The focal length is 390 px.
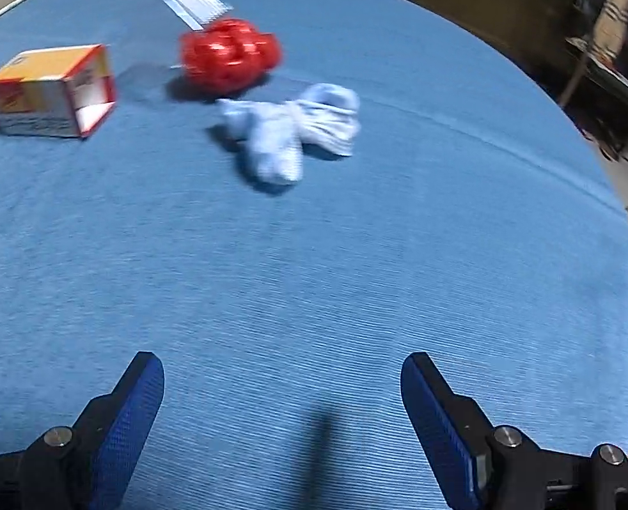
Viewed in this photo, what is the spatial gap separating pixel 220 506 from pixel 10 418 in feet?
0.311

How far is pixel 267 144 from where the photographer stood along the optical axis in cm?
20.7

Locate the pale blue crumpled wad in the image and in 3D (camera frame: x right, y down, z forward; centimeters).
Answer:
(287, 131), at (-1.4, -7.0, 21.5)

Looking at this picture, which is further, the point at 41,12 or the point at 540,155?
the point at 41,12

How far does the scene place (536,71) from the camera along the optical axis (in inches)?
84.73

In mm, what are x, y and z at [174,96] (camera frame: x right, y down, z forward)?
(-100, -116, 256)

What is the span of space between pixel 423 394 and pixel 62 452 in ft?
0.288

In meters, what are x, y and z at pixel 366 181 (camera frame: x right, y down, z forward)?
(0.032, -0.045, 0.235)

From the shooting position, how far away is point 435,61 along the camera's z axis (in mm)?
385

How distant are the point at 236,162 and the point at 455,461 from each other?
0.197 meters

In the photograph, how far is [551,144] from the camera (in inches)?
13.17

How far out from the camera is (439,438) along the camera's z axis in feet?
0.277

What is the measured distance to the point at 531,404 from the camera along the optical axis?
167 mm

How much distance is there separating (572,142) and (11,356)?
50.5 centimetres

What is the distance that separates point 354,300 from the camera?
18.4 cm

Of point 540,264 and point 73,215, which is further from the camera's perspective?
point 540,264

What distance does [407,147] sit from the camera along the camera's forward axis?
266mm

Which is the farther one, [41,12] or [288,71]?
[41,12]
